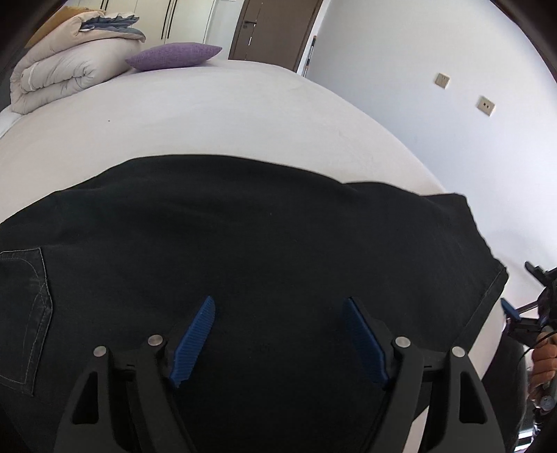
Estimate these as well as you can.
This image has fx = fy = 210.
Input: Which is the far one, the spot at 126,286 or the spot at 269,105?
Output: the spot at 269,105
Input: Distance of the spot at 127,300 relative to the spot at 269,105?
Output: 462 millimetres
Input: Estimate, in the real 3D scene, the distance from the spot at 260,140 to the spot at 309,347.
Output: 283 millimetres
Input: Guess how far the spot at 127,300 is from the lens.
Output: 110 millimetres
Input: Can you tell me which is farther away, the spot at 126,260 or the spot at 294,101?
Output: the spot at 294,101
